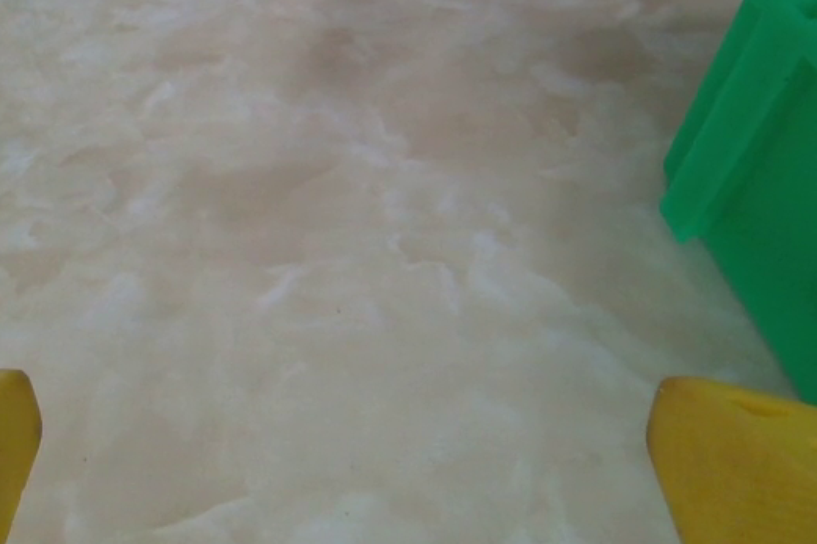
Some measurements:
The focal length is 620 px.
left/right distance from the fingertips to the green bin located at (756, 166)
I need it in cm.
Around 10.4 cm right.
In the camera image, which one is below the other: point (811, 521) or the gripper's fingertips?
Point (811, 521) appears below the gripper's fingertips in the camera image.
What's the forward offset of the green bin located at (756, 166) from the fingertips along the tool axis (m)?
Roughly 0.071 m.
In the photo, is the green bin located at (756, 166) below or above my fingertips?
The green bin located at (756, 166) appears above the fingertips in the photo.
